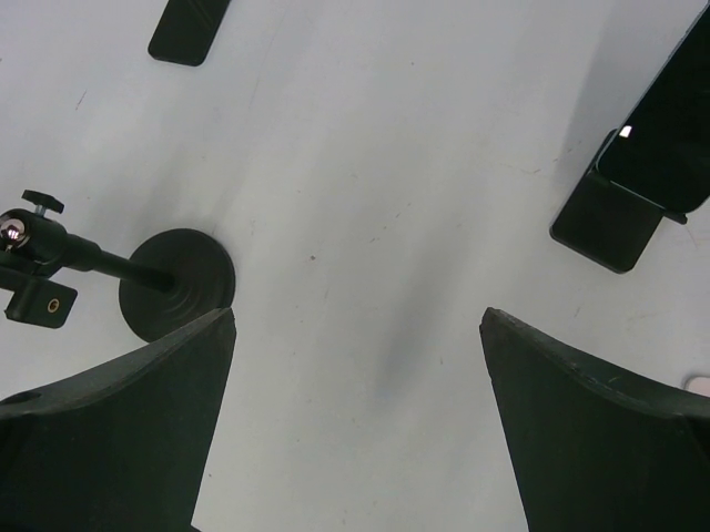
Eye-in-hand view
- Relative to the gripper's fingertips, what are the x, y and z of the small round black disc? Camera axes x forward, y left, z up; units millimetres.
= (260, 161, 31)
